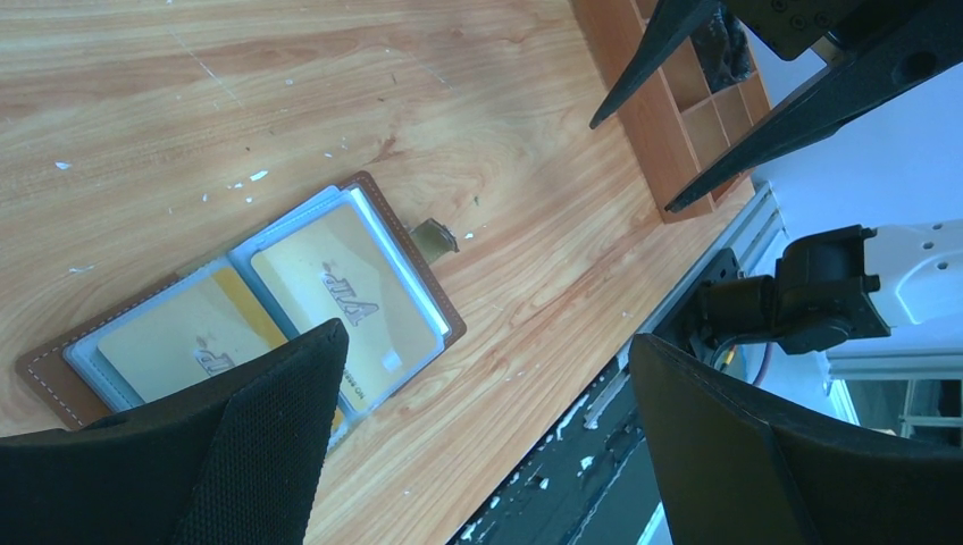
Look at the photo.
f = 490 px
Prompt: Lateral offset, tool tip to the wallet?
A: left 91 mm
B: right 91 mm
Response: A

Prompt: Robot, how far forward along the gripper's pointing direction is the wallet from your fingertips?
A: 42 mm
B: 63 mm
C: 94 mm
Response: B

